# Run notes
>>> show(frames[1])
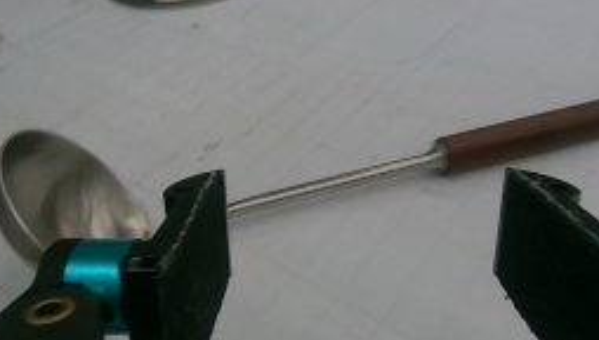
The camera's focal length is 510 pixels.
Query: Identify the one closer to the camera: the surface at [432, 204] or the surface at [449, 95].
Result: The surface at [432, 204]
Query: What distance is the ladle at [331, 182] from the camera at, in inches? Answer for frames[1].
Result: 9.1 inches
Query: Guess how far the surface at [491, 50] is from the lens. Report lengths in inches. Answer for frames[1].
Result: 12.3 inches
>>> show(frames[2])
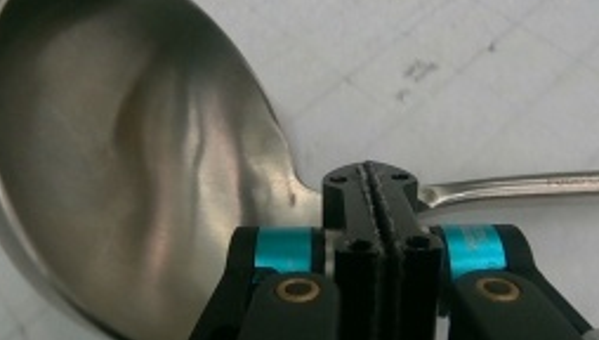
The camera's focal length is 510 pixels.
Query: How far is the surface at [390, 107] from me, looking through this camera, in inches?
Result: 5.1 inches
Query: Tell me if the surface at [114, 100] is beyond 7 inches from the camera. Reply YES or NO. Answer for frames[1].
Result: YES
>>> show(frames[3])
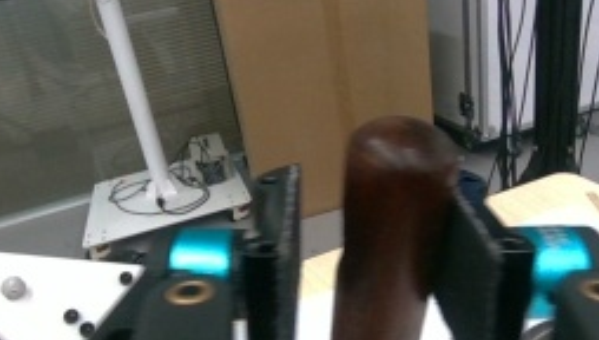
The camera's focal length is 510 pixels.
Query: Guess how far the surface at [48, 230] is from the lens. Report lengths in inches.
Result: 96.0 inches
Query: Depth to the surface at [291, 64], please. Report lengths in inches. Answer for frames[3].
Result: 69.8 inches
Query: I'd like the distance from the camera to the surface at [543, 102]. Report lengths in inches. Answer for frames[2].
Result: 5.0 inches
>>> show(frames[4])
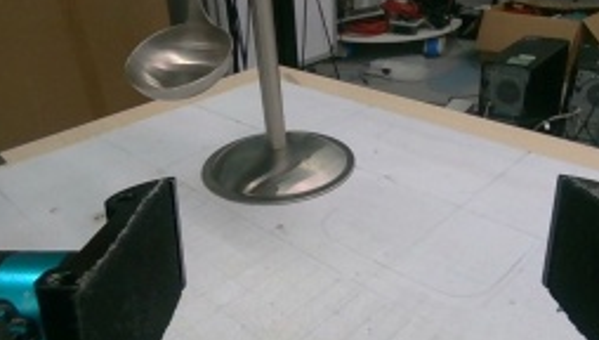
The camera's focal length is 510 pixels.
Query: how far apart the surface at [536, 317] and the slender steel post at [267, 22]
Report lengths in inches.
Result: 11.9 inches
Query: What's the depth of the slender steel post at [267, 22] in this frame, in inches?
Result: 17.1 inches
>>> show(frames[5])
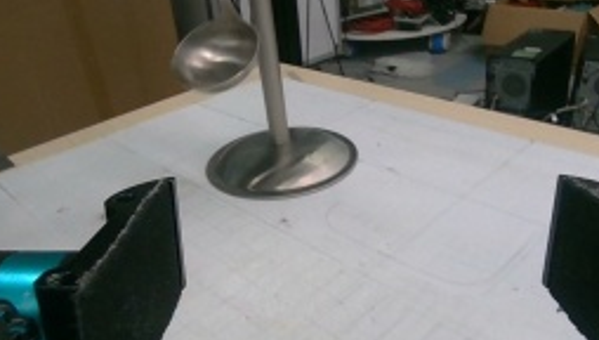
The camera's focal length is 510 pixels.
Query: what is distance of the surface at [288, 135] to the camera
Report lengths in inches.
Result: 19.6 inches
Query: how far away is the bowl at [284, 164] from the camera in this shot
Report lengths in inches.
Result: 19.0 inches
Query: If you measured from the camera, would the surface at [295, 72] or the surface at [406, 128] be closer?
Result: The surface at [406, 128]
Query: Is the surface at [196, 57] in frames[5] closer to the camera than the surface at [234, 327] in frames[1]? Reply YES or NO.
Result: NO
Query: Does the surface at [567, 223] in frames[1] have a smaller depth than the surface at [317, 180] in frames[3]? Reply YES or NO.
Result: YES
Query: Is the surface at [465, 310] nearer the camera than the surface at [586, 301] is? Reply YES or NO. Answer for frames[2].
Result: YES
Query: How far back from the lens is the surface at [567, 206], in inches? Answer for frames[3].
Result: 24.1 inches
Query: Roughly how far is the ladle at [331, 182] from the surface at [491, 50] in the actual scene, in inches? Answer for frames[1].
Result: 6.1 inches
